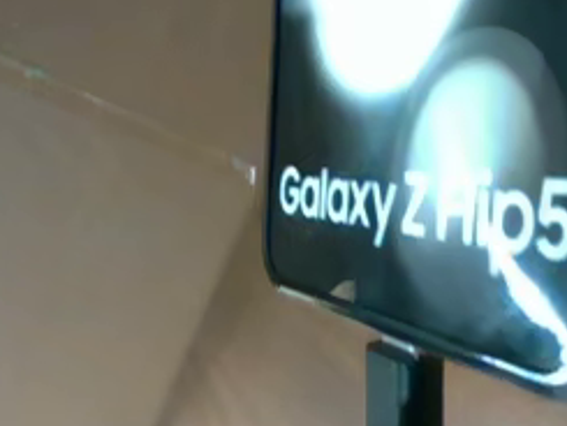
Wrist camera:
farther item, the spot at 160,163 vs the spot at 489,320 - the spot at 160,163
lens-to-spot at 501,302 distance - 68 mm
camera depth of the spot at 389,172 - 85 mm
the spot at 223,424 z-depth - 757 mm
the spot at 389,172 to the spot at 501,302 straight line - 22 mm
farther target (the spot at 183,341, the spot at 510,144) - the spot at 183,341
the spot at 183,341 → the spot at 160,163 length - 214 mm
